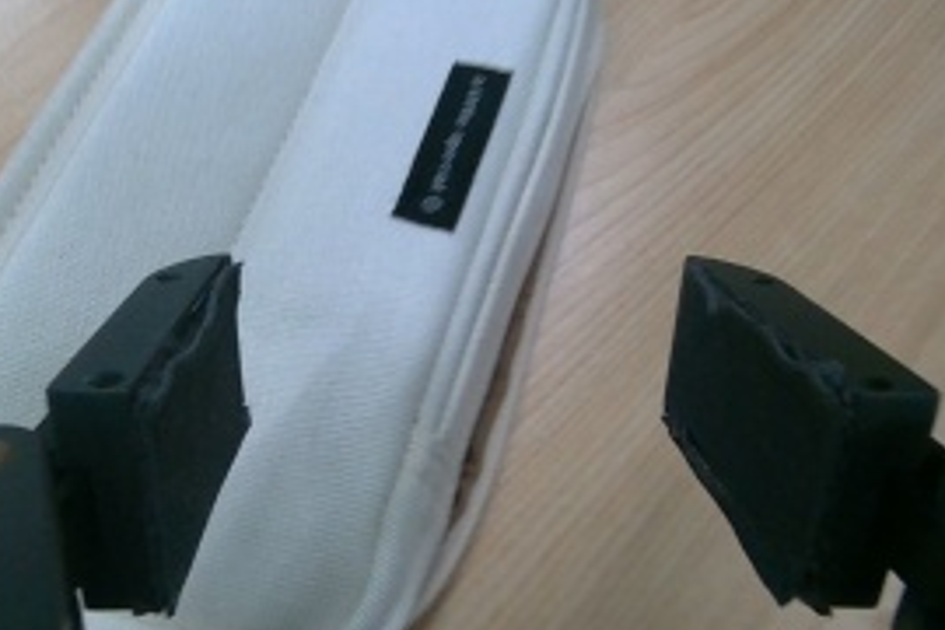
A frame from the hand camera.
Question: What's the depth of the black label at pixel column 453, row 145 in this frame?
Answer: 20.3 centimetres

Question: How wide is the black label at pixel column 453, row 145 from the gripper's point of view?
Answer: 1.7 centimetres

